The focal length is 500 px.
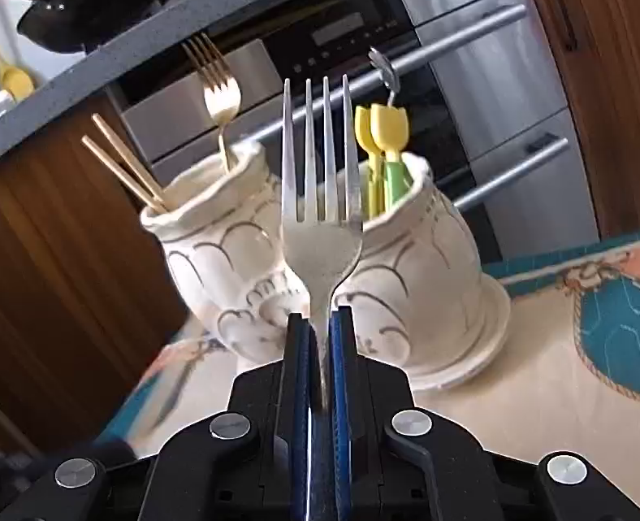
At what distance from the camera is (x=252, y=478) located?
75 mm

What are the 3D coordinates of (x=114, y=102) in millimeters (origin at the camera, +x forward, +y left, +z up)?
(568, 260, 193)

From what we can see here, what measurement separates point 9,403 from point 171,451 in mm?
825

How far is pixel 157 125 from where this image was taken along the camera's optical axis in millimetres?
586

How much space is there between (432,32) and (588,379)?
0.527 m

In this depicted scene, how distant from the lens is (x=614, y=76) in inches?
26.91

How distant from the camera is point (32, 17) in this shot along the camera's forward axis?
0.655m

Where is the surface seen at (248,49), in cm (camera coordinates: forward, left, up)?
(57.1, 8.9, 25.6)

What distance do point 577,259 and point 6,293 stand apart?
70.4 cm

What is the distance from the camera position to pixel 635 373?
20.7 centimetres

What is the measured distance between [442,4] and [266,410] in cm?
64.4

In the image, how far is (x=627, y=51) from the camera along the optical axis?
67.0 cm

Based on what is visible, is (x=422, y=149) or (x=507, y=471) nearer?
(x=507, y=471)

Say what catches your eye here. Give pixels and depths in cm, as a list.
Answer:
- grey kitchen counter (240,10): 52.8 cm
- silver fork (322,248): 14.6 cm

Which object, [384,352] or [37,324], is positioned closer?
[384,352]

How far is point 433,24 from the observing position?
60.0cm

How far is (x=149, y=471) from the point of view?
7.5cm

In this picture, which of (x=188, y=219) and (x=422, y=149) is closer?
(x=188, y=219)
